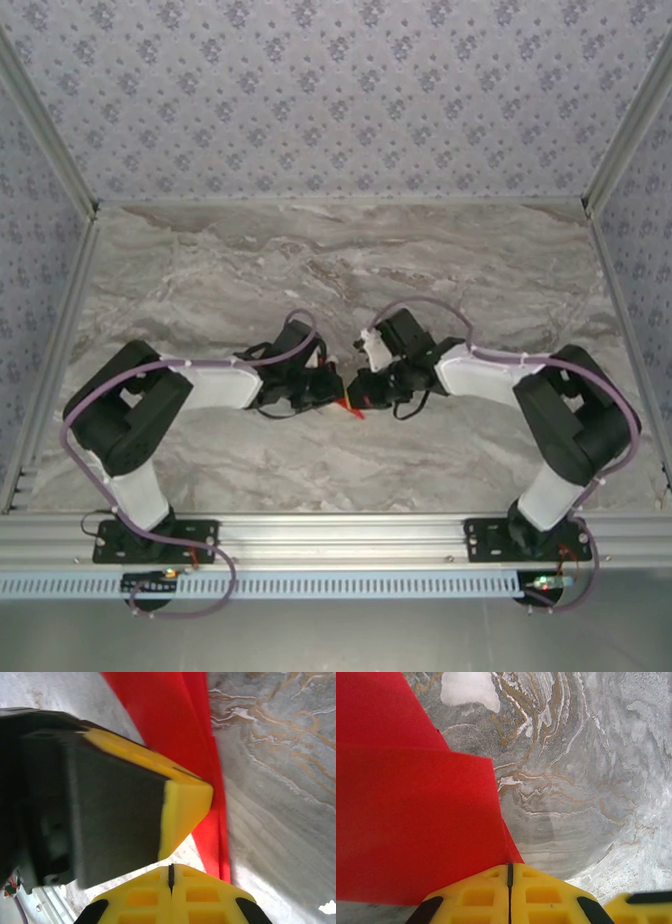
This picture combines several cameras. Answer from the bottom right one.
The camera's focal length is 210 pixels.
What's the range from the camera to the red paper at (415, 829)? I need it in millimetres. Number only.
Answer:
62
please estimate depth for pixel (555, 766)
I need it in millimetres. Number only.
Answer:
99
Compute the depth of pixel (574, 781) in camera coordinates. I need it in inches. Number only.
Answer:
4.4
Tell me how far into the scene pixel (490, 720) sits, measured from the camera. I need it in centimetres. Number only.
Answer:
7.3
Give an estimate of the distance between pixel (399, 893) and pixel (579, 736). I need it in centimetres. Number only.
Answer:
10.2
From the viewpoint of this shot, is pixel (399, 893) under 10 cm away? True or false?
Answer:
True.
